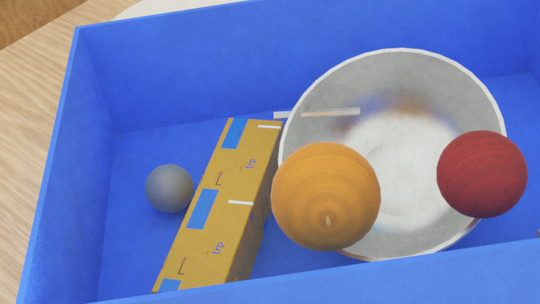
### Identify the one closer to the camera: the ball located at (482, 174) or the box located at (226, 210). Reply in plain English.
The ball, it seems.

### Based on this photo, what's the distance between the ball located at (482, 174) and pixel (19, 74)? Reply in plain English.
I get 21.4 inches.

### Find the distance between pixel (450, 256) and the camera. Reply in plain English.
Roughly 15.7 inches.

### What is the depth value of pixel (468, 119)? Reply in plain English.
I'd say 22.2 inches.

### Which one is less deep in the scene, pixel (19, 74) or pixel (214, 116)? Reply in plain English.
pixel (214, 116)

### Is distance camera to pixel (76, 73) smaller than 52 inches? Write 1 for yes and 0 for no.
1

